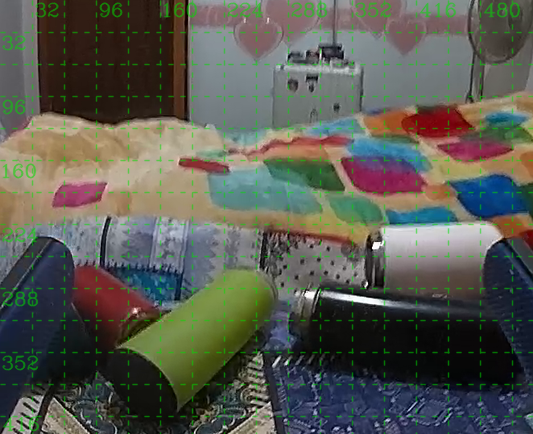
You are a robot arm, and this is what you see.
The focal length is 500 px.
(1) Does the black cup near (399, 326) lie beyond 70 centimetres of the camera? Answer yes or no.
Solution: No.
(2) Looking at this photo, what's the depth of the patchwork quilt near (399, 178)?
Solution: 96.1 centimetres.
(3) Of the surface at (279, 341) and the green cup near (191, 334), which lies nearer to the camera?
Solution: The green cup near (191, 334).
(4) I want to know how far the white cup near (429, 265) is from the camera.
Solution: 46.2 centimetres.
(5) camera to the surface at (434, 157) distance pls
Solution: 105.8 centimetres.
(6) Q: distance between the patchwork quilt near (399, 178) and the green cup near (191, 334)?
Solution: 69.1 centimetres.
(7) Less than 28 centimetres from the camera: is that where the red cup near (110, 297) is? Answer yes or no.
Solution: No.
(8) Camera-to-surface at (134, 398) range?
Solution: 35.0 centimetres.
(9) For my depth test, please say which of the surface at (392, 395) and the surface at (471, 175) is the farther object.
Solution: The surface at (471, 175).
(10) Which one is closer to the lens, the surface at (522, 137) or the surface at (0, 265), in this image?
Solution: The surface at (0, 265).
